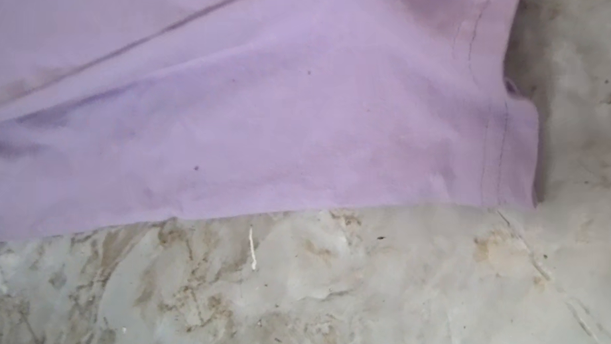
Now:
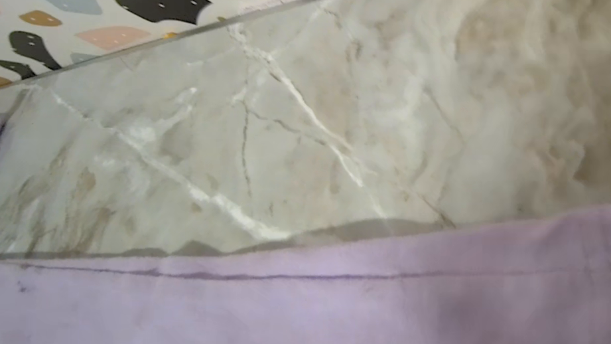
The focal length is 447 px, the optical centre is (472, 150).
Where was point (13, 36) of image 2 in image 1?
out of view
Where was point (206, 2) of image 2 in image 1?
out of view
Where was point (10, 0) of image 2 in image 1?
out of view
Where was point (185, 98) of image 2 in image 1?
out of view
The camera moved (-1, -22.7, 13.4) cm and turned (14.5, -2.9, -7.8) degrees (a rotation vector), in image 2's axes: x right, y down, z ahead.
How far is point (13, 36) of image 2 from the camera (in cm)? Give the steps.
In image 1: out of view, so can't triangulate
Estimated depth ≈ 30.1 cm
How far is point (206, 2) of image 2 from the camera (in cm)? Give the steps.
In image 1: out of view, so can't triangulate
Estimated depth ≈ 24.6 cm
